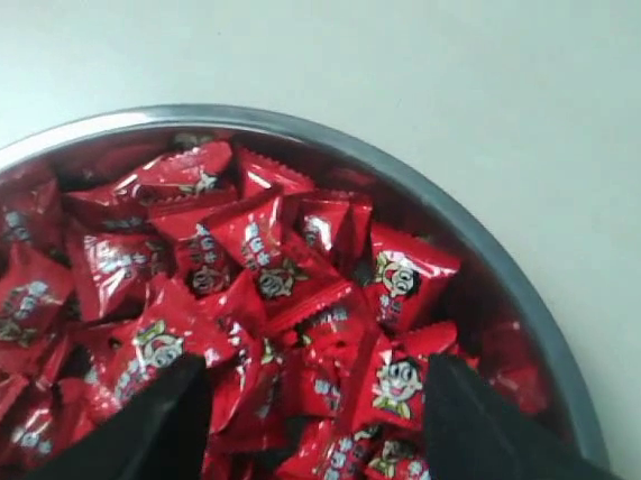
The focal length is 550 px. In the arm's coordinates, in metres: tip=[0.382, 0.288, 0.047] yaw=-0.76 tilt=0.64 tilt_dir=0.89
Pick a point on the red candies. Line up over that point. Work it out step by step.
Red candies: at (276, 276)
Going straight down, the gripper lands at: (323, 396)
Error right in the image: about -0.015 m
Error up in the image: about 0.035 m
Image right, in the arm's axes = (cos(yaw), sin(yaw)) = (cos(-0.76), sin(-0.76)) = (0.725, -0.689)
Image up, in the arm's axes = (-sin(yaw), cos(yaw)) = (0.689, 0.725)
Move = error right * image right + error up * image up = -0.015 * (0.725, -0.689) + 0.035 * (0.689, 0.725) = (0.013, 0.036) m
Target = tip + move = (0.382, 0.288) + (0.013, 0.036) = (0.395, 0.324) m
Distance to move = sqrt(0.013^2 + 0.036^2) = 0.038 m
Lined up before the move (within 0.02 m)? 0.038 >= 0.02, so no
